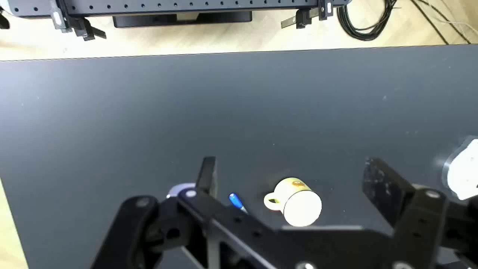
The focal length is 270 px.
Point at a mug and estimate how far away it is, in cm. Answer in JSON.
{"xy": [297, 203], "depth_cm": 61.1}
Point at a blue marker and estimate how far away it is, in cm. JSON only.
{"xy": [233, 199], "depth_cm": 66.2}
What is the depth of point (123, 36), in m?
1.274
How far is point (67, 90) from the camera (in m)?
0.531
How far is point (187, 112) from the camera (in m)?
0.592
